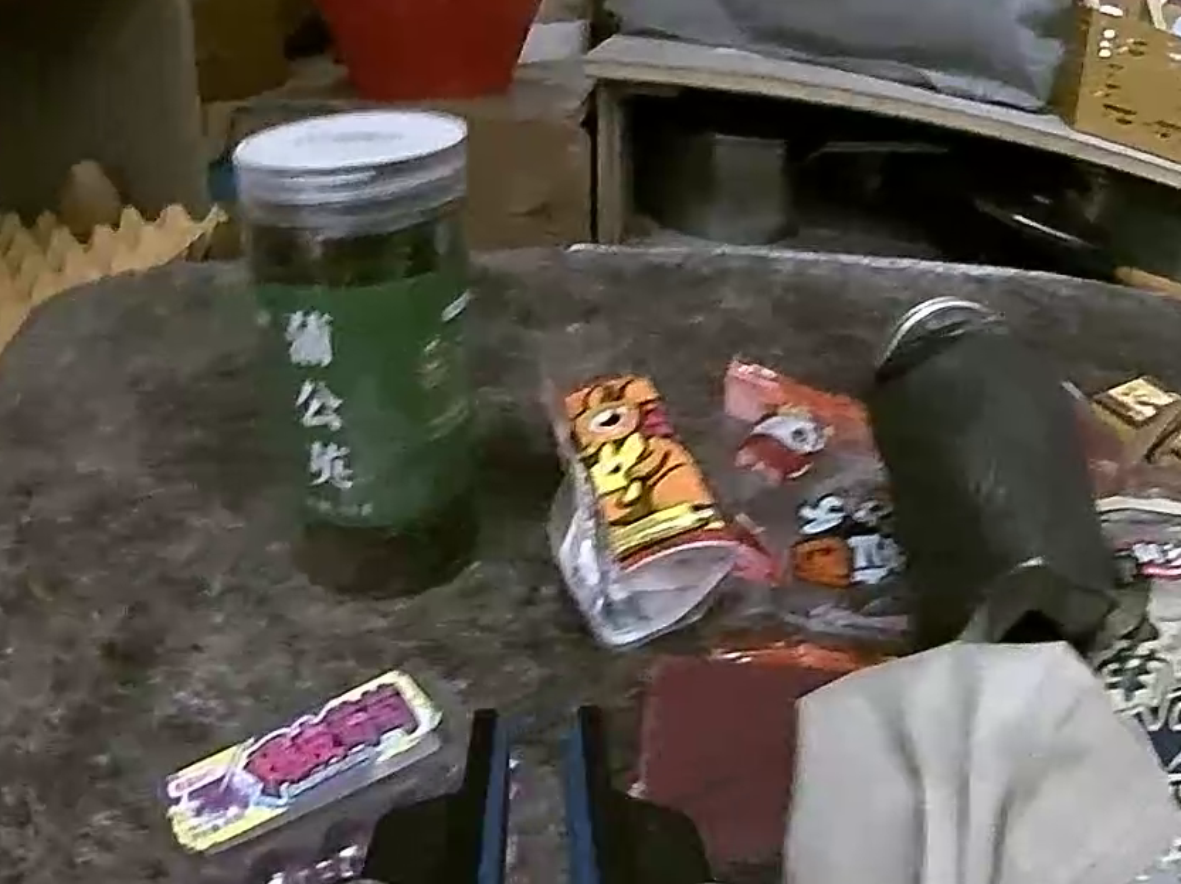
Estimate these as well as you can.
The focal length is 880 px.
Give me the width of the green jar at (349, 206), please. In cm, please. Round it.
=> Probably around 5 cm.
